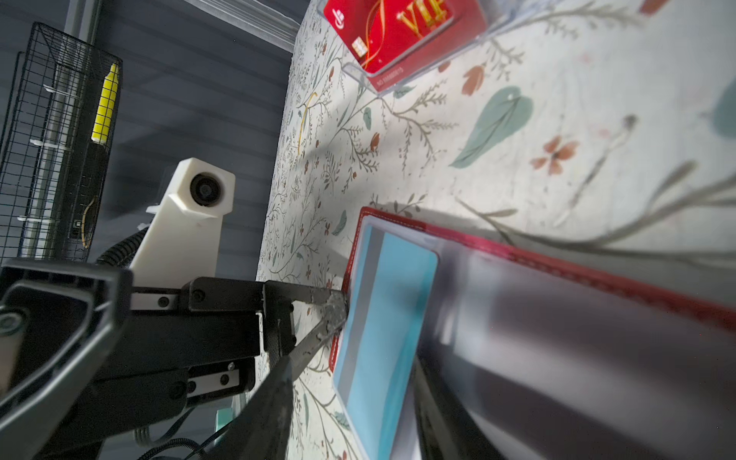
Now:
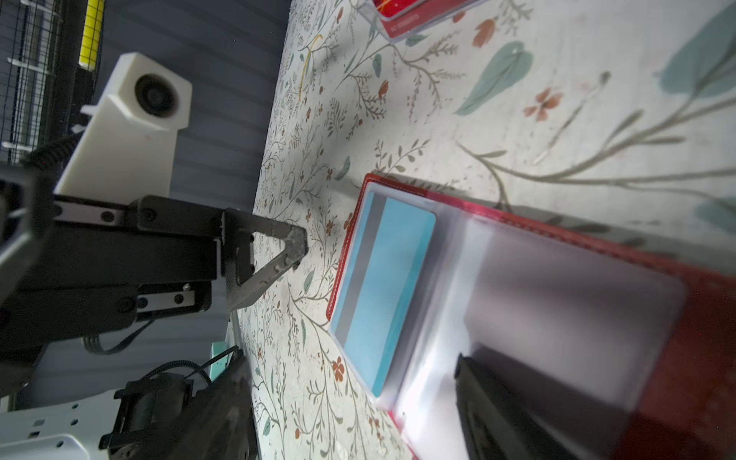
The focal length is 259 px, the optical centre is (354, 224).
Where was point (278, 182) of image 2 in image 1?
[281, 234]
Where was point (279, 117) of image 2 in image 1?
[281, 170]
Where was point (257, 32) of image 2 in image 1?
[259, 94]
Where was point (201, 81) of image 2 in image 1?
[207, 142]
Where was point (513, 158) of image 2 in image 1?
[527, 218]
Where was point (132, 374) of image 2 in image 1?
[132, 451]
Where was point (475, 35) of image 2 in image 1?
[464, 83]
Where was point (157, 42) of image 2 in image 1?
[168, 112]
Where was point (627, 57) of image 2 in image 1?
[656, 97]
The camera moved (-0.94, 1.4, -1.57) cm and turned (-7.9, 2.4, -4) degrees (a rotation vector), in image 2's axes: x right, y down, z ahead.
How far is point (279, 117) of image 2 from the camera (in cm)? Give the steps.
Same point in image 1: (281, 170)
Lens distortion: small
Corrected for the turn = (281, 170) rotated by (7.9, -2.4, 4) degrees = (271, 125)
Shift in x = 271 - 279 = -8 px, too small to triangulate
Depth by eye ≈ 49.0 cm
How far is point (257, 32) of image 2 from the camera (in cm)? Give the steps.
Same point in image 1: (259, 94)
Lens distortion: small, but non-square pixels can throw off triangulation
Depth by eye ≈ 57.9 cm
